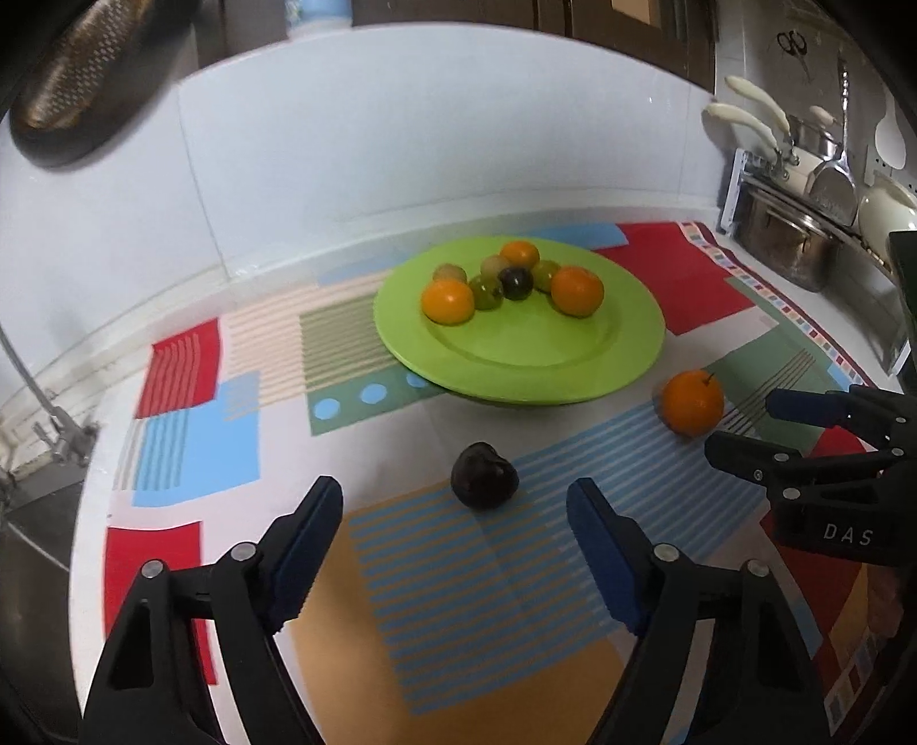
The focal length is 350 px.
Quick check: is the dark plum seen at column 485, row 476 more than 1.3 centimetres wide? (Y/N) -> Y.
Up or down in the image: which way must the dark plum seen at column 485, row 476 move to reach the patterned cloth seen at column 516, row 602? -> Down.
